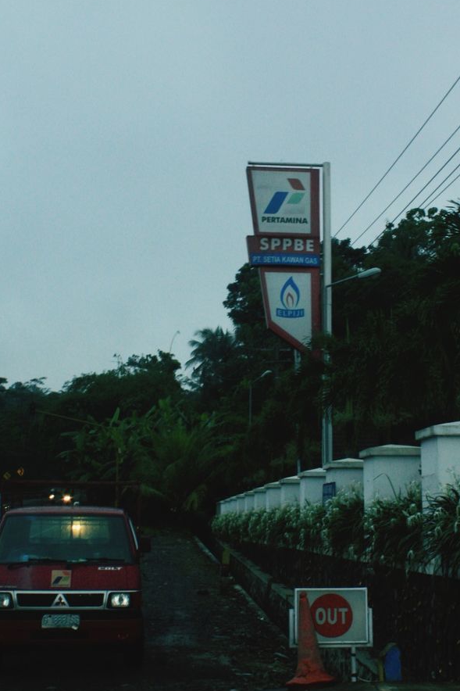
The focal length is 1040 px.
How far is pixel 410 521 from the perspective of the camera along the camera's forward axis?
30.1ft

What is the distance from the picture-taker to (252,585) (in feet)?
60.0

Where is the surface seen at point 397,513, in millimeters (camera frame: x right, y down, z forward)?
(1563, 1565, 9759)

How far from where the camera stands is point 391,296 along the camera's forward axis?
45759 mm

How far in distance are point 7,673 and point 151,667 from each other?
1.42 metres

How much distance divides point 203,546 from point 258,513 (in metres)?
13.0

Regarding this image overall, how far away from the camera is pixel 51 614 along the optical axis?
33.2ft

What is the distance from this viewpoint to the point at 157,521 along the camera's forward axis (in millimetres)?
45411

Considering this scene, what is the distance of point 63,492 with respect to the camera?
32.8 metres

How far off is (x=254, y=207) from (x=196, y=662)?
1422cm

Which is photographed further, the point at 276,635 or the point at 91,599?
the point at 276,635

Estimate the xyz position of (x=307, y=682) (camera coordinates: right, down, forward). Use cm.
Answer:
(57, 248, 775)

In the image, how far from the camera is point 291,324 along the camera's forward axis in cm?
2350

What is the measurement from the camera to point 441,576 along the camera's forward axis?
837 centimetres

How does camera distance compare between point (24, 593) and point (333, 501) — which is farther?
point (333, 501)

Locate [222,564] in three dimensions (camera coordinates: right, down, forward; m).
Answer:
(-0.14, 4.46, 21.39)

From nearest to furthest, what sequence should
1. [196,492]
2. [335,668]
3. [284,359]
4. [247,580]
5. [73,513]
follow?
[335,668] → [73,513] → [247,580] → [196,492] → [284,359]

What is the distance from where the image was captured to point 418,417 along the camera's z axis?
16551mm

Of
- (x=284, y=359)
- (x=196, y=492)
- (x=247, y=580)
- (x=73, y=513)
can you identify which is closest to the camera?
(x=73, y=513)

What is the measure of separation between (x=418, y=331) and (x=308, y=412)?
28.4ft

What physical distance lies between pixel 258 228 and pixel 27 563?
46.6 feet

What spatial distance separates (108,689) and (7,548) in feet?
7.02

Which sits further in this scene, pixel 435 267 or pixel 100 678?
pixel 435 267
